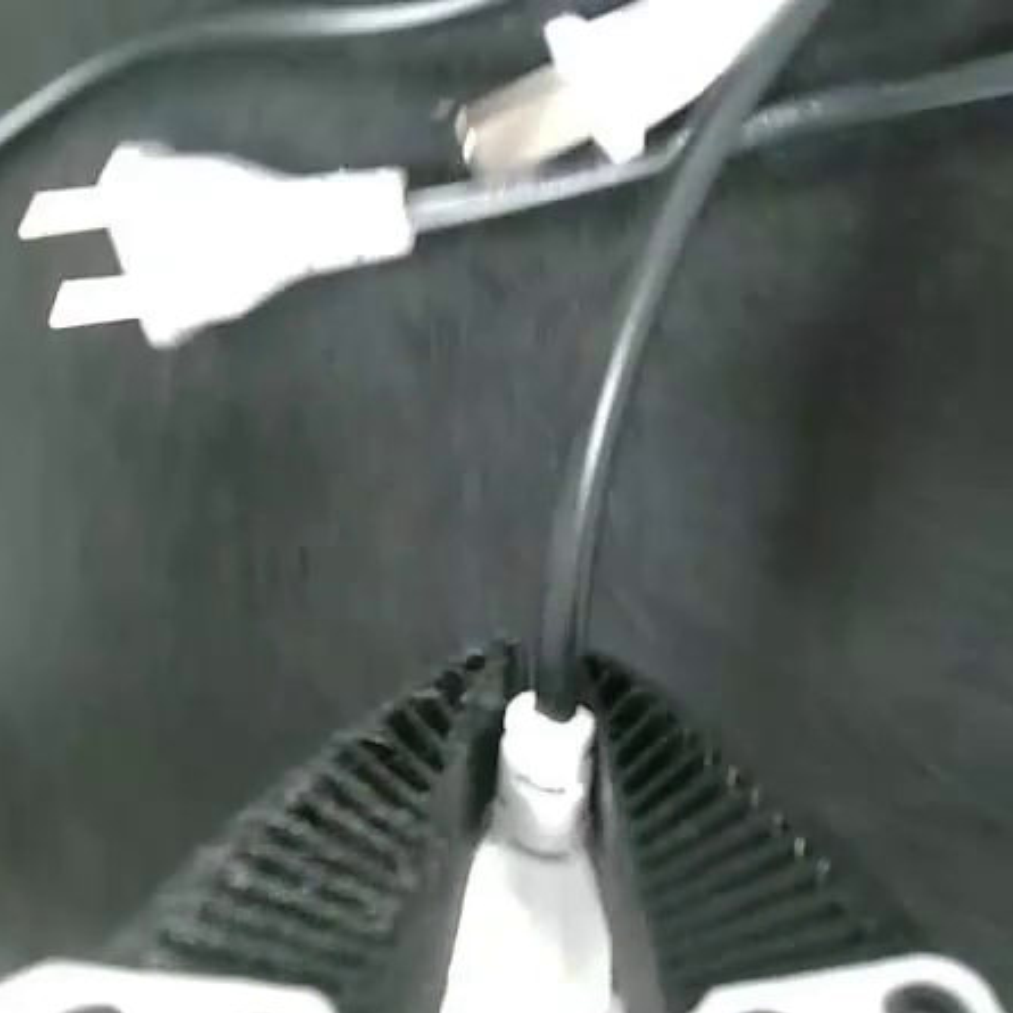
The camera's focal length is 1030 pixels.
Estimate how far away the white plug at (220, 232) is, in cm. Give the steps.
Actual size ~ 2.3 cm
Edges: (190, 155), (250, 308)
Apparent size = sqrt((250 - 190)**2 + (308 - 155)**2) = 164 px
Distance from the camera = focal length * actual size / apparent size = 1030 * 2.3 / 164 = 14.4 cm
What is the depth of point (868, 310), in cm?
14.8
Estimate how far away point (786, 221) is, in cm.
14.4
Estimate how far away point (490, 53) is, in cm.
14.0
